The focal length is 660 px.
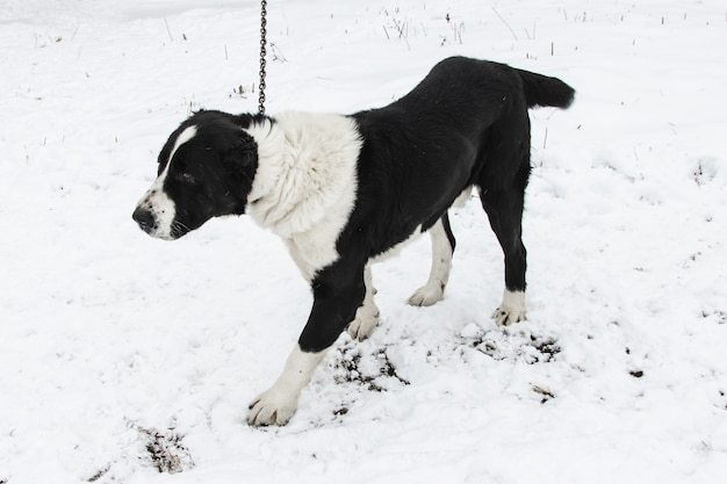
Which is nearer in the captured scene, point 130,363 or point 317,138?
point 317,138

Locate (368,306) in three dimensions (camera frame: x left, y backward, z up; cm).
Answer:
(-3, -399, -39)

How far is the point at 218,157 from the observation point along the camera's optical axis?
113 inches

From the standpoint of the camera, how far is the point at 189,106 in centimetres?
703

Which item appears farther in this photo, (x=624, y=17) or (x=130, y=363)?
(x=624, y=17)

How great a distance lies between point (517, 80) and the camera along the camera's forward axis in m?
3.81

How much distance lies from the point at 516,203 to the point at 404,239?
810 millimetres

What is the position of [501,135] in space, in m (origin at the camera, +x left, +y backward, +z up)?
(-0.77, -3.69, 0.60)

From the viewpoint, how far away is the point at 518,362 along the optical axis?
144 inches

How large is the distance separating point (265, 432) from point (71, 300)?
5.88ft

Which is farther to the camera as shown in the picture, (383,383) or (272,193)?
(383,383)

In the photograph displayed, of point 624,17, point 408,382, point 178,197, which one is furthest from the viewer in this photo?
point 624,17

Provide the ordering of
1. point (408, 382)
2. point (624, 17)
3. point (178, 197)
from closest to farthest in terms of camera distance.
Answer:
point (178, 197), point (408, 382), point (624, 17)

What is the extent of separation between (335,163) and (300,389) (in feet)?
3.87

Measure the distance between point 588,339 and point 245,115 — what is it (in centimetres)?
225

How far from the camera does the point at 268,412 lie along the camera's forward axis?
3318 millimetres

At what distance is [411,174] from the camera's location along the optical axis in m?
3.29

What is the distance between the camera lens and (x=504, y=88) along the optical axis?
12.1 feet

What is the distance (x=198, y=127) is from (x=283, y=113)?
0.50 metres

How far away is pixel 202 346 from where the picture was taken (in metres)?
3.88

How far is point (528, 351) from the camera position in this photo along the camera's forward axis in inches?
148

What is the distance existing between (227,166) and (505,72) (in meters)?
1.79

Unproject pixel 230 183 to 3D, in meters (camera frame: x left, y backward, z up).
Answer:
(0.59, -2.94, 0.26)
